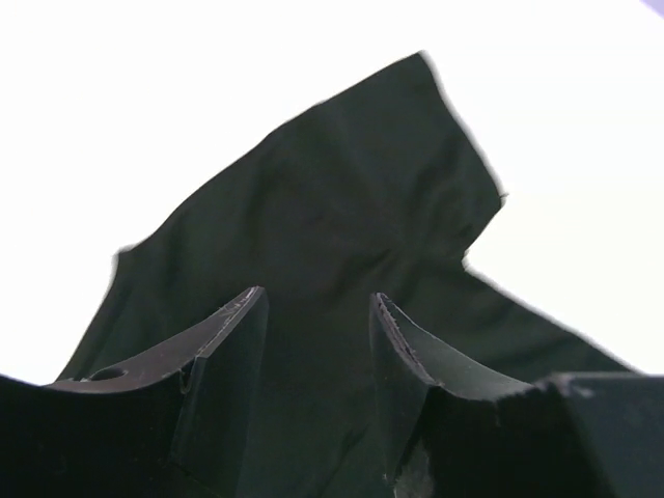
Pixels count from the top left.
Operator: Work out which of the surface at (x=176, y=303) and the surface at (x=522, y=120) is closer to the camera.
A. the surface at (x=176, y=303) B. the surface at (x=522, y=120)
Robot: A.
Operator: Could you work out the distance between the surface at (x=377, y=220) and the surface at (x=522, y=120)?
A. 10.8 centimeters B. 16.4 centimeters
Robot: B.
Operator: how far away is the surface at (x=190, y=239) from the camera in this shot
A. 26.7 centimeters B. 18.5 centimeters C. 12.8 centimeters D. 8.9 centimeters
Robot: A.
